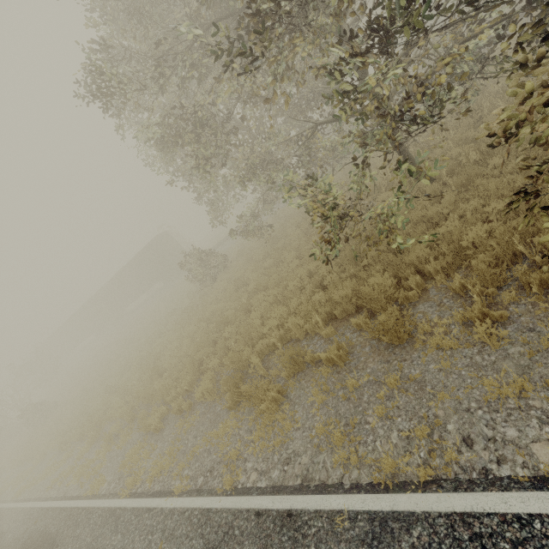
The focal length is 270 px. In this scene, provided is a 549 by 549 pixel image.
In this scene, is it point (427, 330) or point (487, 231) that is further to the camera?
point (487, 231)

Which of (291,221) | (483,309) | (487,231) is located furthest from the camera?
(291,221)

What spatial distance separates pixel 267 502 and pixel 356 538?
1541mm

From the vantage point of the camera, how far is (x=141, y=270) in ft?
103

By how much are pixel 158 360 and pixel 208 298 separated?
4617 millimetres

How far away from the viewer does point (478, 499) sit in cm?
269

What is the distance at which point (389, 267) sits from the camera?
6309 millimetres

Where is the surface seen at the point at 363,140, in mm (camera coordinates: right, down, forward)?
(2284, -3454, 7062)

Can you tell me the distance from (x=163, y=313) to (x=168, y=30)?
17932 mm

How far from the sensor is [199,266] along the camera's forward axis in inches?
695

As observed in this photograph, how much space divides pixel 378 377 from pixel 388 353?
478 millimetres

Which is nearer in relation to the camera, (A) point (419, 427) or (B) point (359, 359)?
(A) point (419, 427)

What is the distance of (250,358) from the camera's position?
7.65m

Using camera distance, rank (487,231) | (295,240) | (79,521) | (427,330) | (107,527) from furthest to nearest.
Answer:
(295,240) > (79,521) > (107,527) > (487,231) > (427,330)

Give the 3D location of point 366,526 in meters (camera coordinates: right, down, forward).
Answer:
(1.04, 2.84, 3.10)

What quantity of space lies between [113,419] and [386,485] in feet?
39.8

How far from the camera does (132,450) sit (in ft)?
26.9

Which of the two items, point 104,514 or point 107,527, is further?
point 104,514

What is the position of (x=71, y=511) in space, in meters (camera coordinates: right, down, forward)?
(-5.77, 6.74, 7.80)

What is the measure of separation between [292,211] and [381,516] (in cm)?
1801

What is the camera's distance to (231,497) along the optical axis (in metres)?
4.61

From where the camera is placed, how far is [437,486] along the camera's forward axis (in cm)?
300

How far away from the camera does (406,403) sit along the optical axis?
403cm
